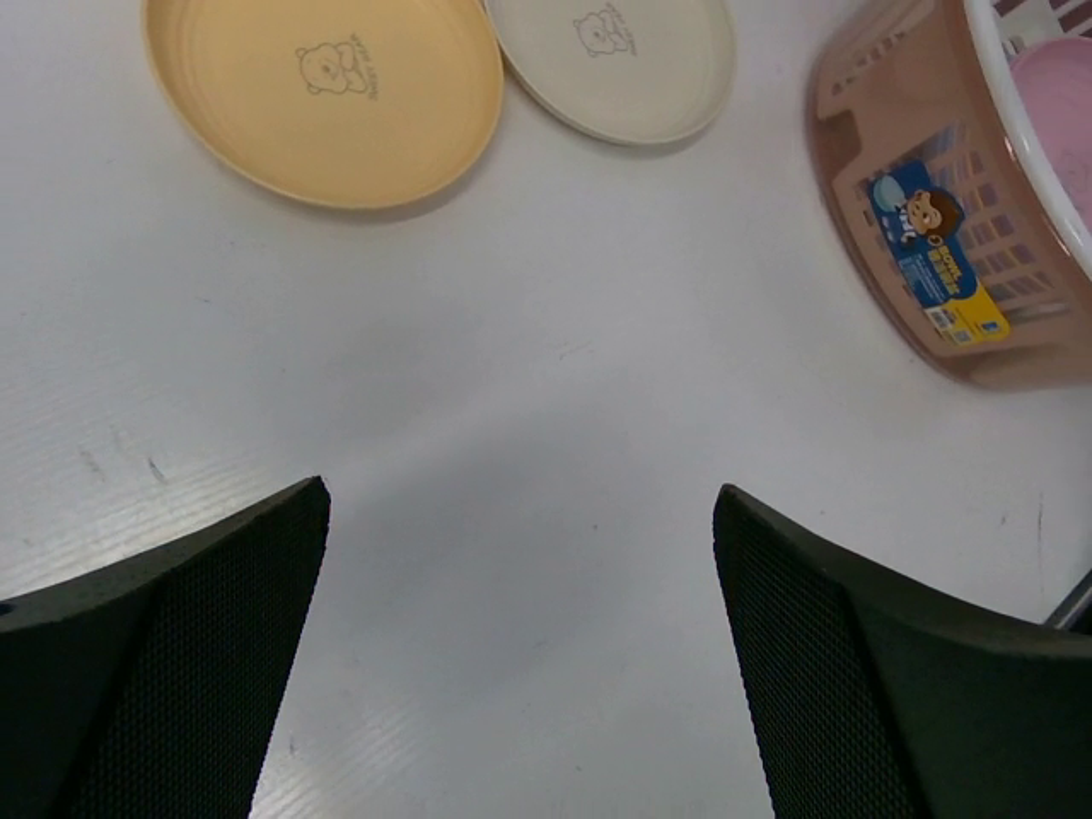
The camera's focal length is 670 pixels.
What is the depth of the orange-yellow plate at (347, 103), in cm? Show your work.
Actual size ~ 18.5 cm
Edges: (173, 104), (500, 104)
Size in pixels = 500 - 173 = 327 px
Distance from the camera = focal length * actual size / size in pixels = 670 * 18.5 / 327 = 37.9 cm
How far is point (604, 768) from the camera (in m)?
0.394
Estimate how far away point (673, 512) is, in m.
0.438
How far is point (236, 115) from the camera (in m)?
0.373
